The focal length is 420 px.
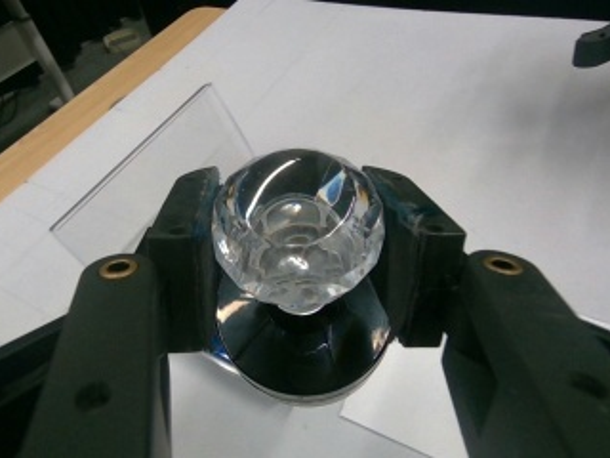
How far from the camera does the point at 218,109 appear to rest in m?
0.273

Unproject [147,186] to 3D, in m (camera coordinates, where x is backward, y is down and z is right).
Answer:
(-0.236, -0.025, -0.092)

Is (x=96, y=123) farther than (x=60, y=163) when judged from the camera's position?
Yes

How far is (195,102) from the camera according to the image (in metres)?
0.258

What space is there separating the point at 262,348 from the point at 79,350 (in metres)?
0.052

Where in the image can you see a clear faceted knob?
[298,233]

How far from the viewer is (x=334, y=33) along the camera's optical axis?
1.602 feet

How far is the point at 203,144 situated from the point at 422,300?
0.701 feet

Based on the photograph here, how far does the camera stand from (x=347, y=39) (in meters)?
0.477

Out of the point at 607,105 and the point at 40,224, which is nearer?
the point at 40,224

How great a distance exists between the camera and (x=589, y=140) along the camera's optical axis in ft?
1.116

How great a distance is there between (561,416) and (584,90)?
418 millimetres

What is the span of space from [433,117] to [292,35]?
0.222 m

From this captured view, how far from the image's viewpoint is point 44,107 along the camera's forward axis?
1.687 metres

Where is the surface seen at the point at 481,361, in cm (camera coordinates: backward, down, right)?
(-7.3, 2.3, 3.0)

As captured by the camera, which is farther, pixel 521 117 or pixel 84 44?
pixel 84 44

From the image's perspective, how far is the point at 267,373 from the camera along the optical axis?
0.328 ft

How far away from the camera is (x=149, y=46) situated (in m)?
0.546
